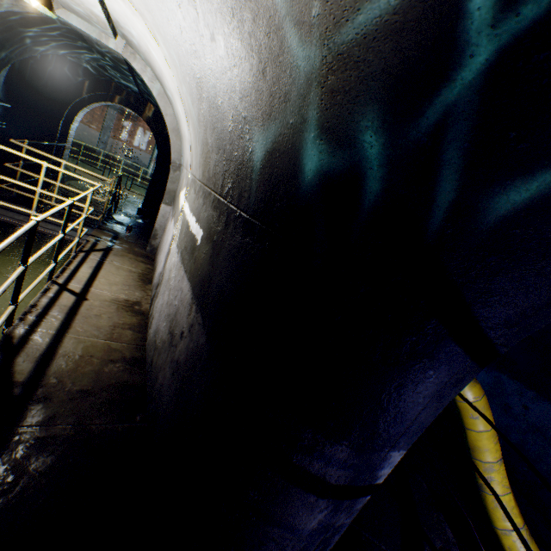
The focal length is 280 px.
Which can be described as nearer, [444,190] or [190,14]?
[444,190]

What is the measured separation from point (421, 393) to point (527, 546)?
2257mm

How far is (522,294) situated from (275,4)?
5.43 feet

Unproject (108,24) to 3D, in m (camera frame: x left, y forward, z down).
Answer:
(2.68, 4.41, -4.02)

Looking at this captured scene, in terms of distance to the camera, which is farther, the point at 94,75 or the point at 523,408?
the point at 94,75

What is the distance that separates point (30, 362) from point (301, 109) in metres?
3.31

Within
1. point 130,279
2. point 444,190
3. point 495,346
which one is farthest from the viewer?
point 130,279

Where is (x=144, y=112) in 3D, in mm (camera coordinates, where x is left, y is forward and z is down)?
(5413, 11359, -6727)

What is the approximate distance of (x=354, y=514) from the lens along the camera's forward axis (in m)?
2.05

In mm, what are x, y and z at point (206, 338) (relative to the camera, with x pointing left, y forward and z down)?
(519, 2062, 474)

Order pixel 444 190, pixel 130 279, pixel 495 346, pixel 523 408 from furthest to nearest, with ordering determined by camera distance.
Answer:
pixel 523 408 → pixel 130 279 → pixel 495 346 → pixel 444 190

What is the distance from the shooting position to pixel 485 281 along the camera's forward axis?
1226mm

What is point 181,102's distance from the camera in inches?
154

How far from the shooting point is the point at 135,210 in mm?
13500

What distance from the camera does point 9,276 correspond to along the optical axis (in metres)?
5.23

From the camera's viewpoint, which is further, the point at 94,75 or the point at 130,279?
the point at 94,75

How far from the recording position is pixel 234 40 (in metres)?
1.48

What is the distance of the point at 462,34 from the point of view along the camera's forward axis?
2.71ft

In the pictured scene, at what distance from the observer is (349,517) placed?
2049 millimetres

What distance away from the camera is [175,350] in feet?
8.29

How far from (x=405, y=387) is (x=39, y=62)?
13.2m

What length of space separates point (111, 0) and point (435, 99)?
4.94m

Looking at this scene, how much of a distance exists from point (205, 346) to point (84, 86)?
13.1m
